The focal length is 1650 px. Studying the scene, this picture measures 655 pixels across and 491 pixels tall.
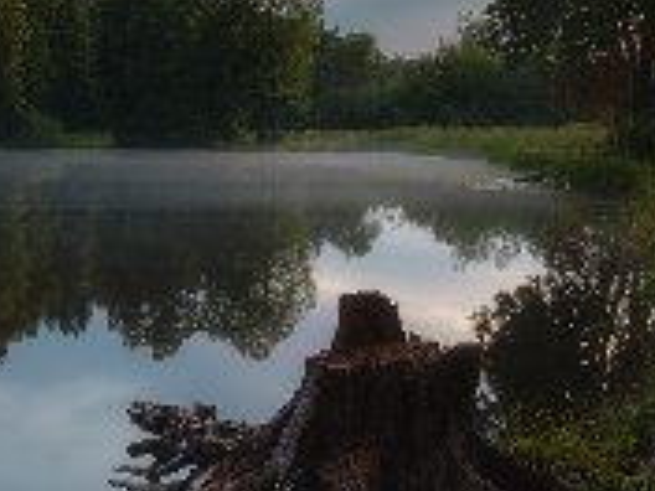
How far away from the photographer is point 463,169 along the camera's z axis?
230 feet

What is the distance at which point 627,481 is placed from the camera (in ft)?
31.4

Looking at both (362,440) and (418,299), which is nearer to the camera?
(362,440)

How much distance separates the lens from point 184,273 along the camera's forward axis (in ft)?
85.1

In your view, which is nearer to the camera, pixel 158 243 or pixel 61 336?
pixel 61 336

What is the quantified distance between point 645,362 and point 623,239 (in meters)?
15.4

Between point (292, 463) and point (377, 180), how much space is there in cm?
5210

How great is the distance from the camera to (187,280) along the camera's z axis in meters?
24.9

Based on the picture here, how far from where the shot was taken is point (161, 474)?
10186 millimetres

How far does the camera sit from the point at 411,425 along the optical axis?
825cm

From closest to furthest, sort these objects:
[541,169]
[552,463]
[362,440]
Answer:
[362,440]
[552,463]
[541,169]

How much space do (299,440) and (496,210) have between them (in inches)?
1317

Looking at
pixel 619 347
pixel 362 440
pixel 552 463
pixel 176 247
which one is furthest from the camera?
pixel 176 247

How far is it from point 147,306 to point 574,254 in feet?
33.3

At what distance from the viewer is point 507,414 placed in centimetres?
1434

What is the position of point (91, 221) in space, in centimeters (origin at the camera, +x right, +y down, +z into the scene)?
(-537, -55, 3734)

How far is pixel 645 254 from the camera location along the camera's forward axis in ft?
94.0

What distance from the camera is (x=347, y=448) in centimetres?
827

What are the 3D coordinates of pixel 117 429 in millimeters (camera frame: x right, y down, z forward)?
(-1746, 1533, 13634)

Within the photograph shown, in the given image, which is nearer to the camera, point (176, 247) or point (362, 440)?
point (362, 440)

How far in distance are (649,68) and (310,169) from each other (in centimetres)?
1845

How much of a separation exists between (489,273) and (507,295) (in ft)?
10.4

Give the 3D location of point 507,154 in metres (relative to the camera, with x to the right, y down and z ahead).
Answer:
(8.16, -4.16, 77.07)
